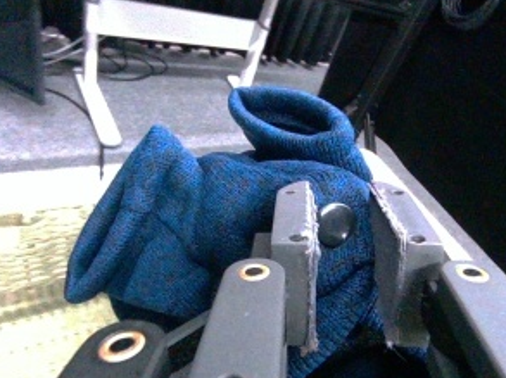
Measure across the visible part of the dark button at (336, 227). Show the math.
Actual size ≈ 1.2 cm
Edge pixels: (336, 202), (336, 245)
Apparent size = 245 - 202 = 43 px
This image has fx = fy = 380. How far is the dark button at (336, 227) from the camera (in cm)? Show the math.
Distance from the camera = focal length · actual size / apparent size = 380 · 1.2 / 43 = 10.6 cm
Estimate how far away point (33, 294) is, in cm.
35.9
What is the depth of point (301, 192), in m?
0.099
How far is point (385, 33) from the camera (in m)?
1.571
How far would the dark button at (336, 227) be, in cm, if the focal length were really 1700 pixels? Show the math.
Distance from the camera = focal length · actual size / apparent size = 1700 · 1.2 / 43 = 47.4 cm
